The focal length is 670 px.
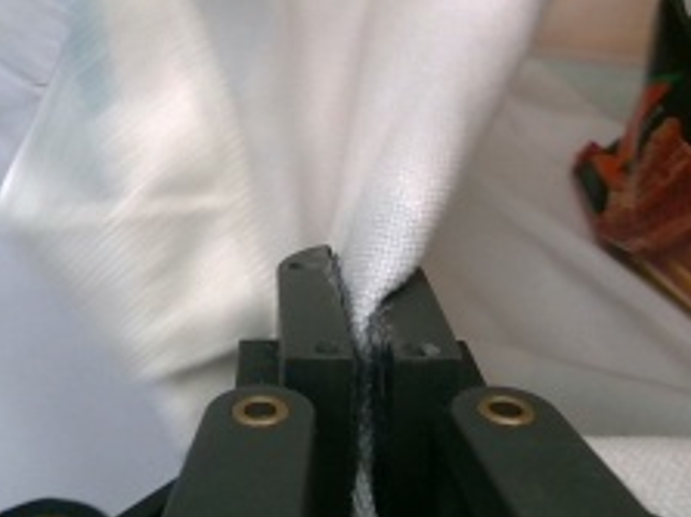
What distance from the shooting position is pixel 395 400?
80mm

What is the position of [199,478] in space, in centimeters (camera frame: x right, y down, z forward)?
(-1.3, 2.0, 6.0)

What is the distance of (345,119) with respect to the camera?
0.139 m

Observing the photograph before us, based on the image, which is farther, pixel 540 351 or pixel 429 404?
pixel 540 351

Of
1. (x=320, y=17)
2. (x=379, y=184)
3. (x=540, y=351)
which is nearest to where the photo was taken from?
(x=379, y=184)

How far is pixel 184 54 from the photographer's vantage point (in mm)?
149

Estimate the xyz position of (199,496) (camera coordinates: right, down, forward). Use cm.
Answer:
(-1.3, 2.1, 5.8)

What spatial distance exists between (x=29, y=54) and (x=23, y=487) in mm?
218

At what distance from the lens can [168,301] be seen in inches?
5.77

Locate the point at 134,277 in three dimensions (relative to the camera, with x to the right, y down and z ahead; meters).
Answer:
(-0.047, 0.004, 0.147)

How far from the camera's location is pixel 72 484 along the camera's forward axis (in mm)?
168

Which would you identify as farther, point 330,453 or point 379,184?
point 379,184

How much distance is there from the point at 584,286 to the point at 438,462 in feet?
0.596

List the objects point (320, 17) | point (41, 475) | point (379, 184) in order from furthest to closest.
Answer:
point (41, 475) → point (320, 17) → point (379, 184)

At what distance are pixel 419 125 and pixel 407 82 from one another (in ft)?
0.039

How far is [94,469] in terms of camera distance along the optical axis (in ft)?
0.563

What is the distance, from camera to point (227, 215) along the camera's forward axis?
0.482ft

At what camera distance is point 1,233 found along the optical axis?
0.225 metres

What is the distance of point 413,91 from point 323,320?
0.048 meters

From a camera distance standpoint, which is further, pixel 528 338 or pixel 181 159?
pixel 528 338

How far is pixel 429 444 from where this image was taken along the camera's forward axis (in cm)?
8.1

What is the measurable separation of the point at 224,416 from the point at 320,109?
86 millimetres

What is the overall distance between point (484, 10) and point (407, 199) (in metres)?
0.039
